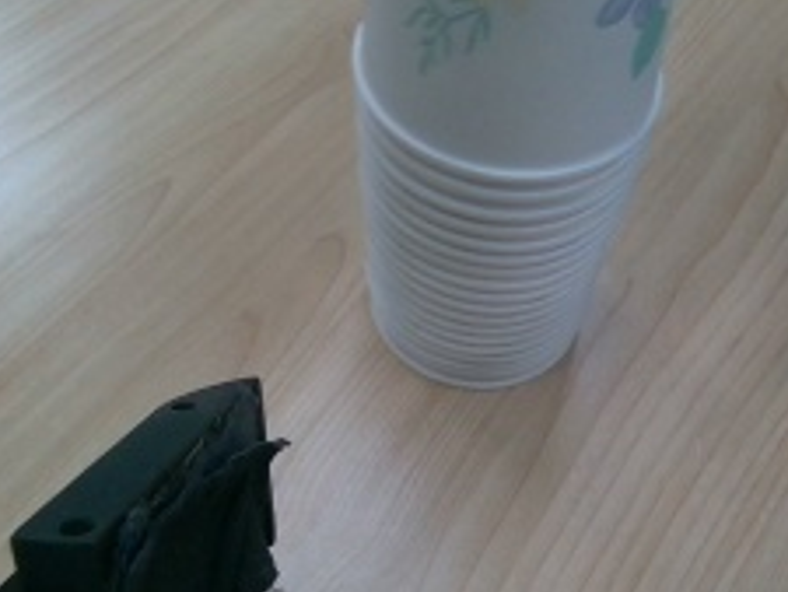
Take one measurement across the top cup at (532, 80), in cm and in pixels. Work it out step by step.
True size ≈ 6.1 cm
Endpoints: (369, 80), (656, 80)
Apparent size = 656 − 369 = 287 px
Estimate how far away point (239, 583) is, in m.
0.090
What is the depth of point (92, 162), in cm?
27.1
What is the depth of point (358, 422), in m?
0.236
